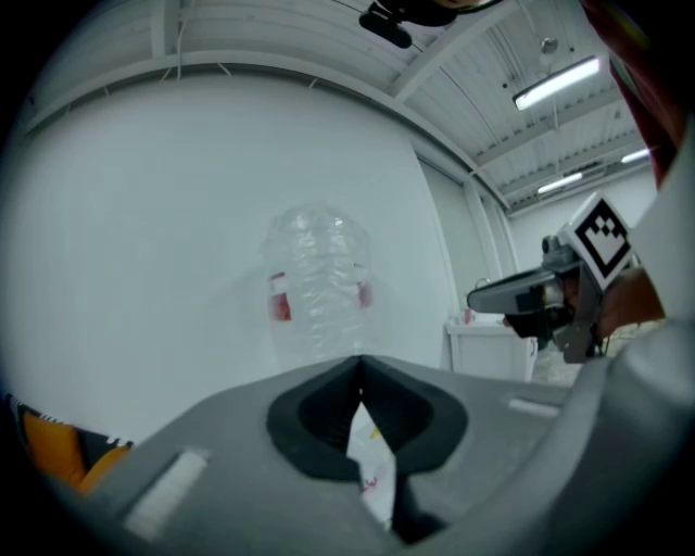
the depth at the spot at pixel (288, 290) in mm? Format: JSON
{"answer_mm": 322}

Is it the spot at pixel (472, 151) or the spot at pixel (447, 400) that's closer to the camera? Format: JSON
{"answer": "spot at pixel (447, 400)"}

Please report the distance between the lens and the spot at pixel (318, 343). I need it in mm. Format: JSON
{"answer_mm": 315}

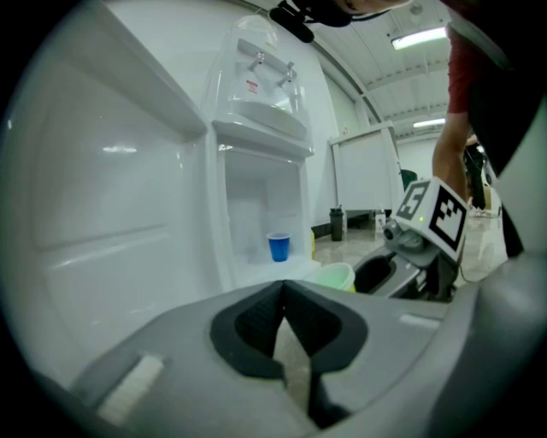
the depth at the spot at pixel (288, 195) in mm? Format: JSON
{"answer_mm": 411}

Is it the spot at pixel (165, 236) or the spot at pixel (185, 177) that's closer to the camera? Format: JSON
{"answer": "spot at pixel (165, 236)"}

Please report the distance between the lens and the spot at pixel (179, 168). I need it in mm. Format: JSON
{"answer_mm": 158}

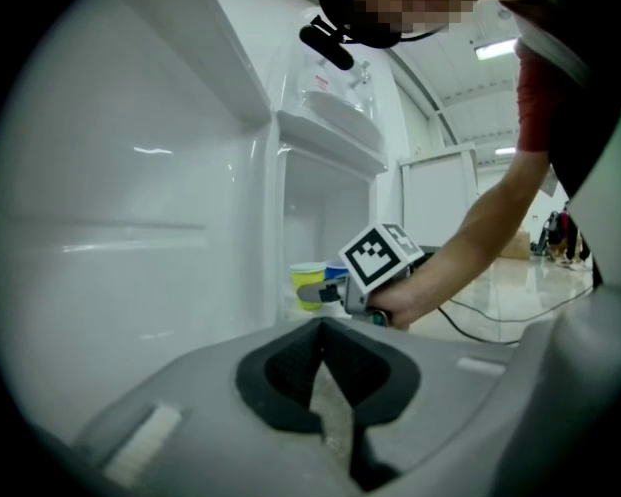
the depth at the spot at pixel (223, 306) in mm? Format: JSON
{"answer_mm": 140}

Is it the spot at pixel (340, 224) or the spot at pixel (380, 244) that's closer to the camera? Format: JSON
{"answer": "spot at pixel (380, 244)"}

Please report the distance between the lens and the spot at pixel (231, 159). I need it in mm. Format: JSON
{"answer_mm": 145}

